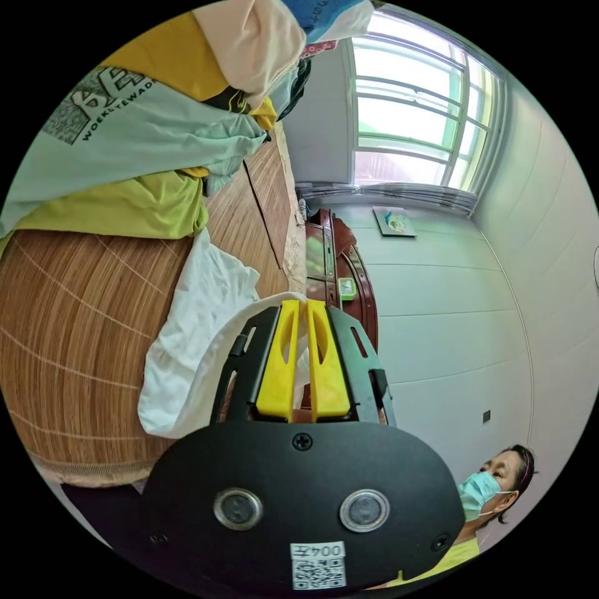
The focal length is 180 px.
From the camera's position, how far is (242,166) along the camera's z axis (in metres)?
0.568

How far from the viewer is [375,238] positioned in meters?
2.348

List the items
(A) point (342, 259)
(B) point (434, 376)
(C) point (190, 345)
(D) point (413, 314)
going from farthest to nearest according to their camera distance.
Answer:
(A) point (342, 259)
(D) point (413, 314)
(B) point (434, 376)
(C) point (190, 345)

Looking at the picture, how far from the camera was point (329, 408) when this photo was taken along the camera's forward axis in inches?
2.43

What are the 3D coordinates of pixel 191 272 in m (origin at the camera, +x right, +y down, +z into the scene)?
(-0.245, -0.071, 0.341)

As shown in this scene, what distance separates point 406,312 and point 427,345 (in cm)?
44.8

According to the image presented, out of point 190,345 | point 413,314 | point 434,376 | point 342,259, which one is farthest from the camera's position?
point 342,259

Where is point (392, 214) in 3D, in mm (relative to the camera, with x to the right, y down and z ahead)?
(1510, -1507, 2499)

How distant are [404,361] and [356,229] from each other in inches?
76.68

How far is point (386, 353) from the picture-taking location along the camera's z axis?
167.1cm

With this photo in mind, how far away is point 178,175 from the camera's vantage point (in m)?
0.211

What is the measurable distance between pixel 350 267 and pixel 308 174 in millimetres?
1749

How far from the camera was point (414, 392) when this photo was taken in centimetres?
144.0

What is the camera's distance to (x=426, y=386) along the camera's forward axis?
1436 mm

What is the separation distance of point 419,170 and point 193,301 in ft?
12.181

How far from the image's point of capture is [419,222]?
7.748 feet

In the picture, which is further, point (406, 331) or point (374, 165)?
point (374, 165)

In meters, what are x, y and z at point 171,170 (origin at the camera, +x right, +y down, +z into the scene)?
(-0.211, -0.216, 0.182)

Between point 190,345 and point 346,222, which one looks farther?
point 346,222

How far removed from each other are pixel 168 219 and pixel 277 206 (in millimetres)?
1062

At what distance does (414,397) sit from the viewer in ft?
4.664

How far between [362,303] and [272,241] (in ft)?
4.082
